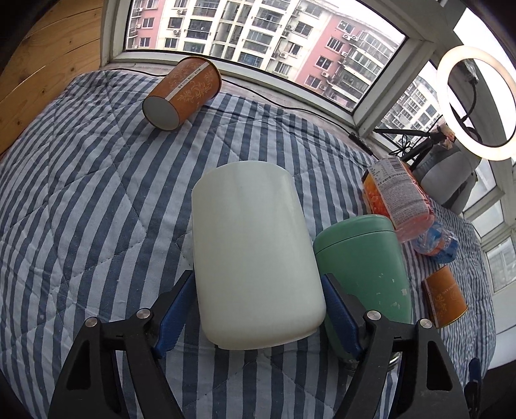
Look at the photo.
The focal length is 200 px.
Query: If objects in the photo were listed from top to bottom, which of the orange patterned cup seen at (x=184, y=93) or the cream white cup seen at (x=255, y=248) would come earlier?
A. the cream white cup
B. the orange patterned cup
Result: B. the orange patterned cup
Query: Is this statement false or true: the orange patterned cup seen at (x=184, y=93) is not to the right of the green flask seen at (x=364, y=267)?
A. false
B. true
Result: B. true
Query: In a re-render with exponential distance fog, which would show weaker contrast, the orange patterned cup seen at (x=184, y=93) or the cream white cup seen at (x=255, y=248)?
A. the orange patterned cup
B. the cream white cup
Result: A. the orange patterned cup
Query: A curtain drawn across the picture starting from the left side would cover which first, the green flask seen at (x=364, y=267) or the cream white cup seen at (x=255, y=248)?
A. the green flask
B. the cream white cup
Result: B. the cream white cup
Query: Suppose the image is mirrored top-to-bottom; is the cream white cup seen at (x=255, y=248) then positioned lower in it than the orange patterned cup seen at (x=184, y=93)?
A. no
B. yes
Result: A. no
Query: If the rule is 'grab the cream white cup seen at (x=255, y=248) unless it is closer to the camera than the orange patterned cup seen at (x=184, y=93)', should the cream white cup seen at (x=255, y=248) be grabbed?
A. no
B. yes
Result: A. no
